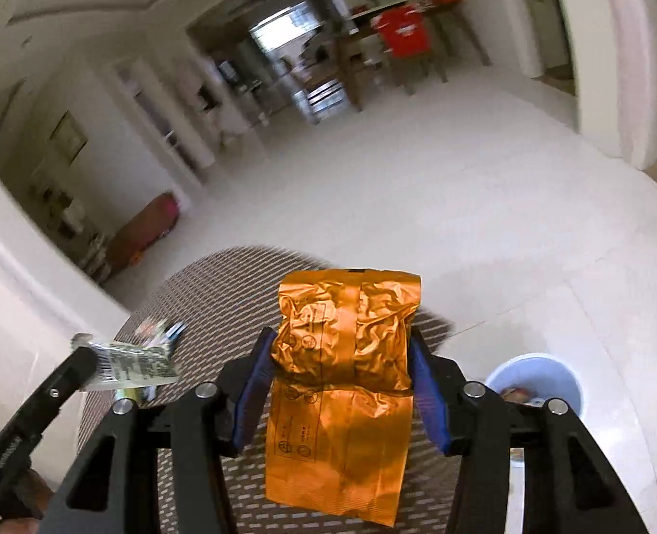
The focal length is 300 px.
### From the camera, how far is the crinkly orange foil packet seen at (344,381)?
It's about 105 mm away.

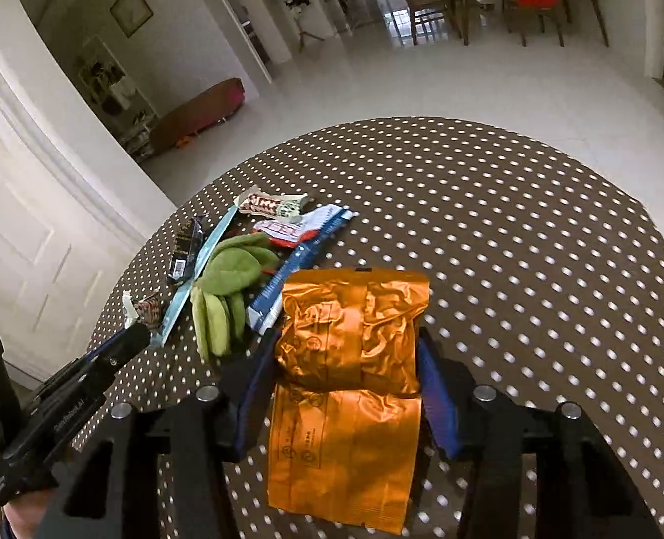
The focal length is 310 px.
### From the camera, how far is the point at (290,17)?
It's about 3061 mm away.

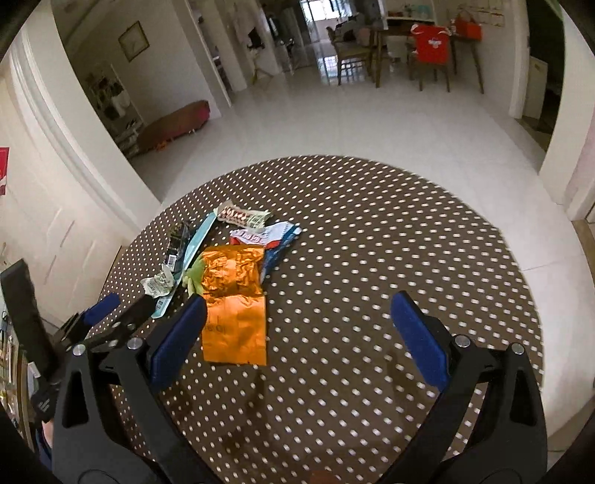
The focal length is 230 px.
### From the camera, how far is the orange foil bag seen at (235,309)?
It's about 180 mm away.

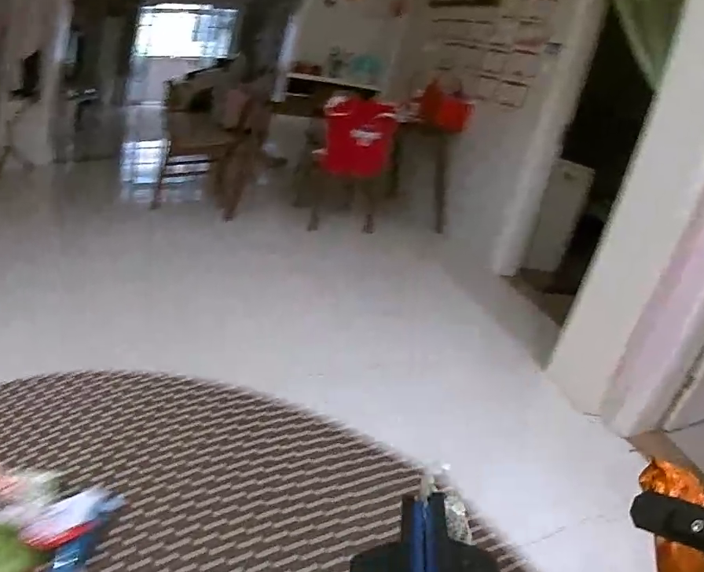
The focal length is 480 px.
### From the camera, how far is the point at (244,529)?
It's about 235 mm away.

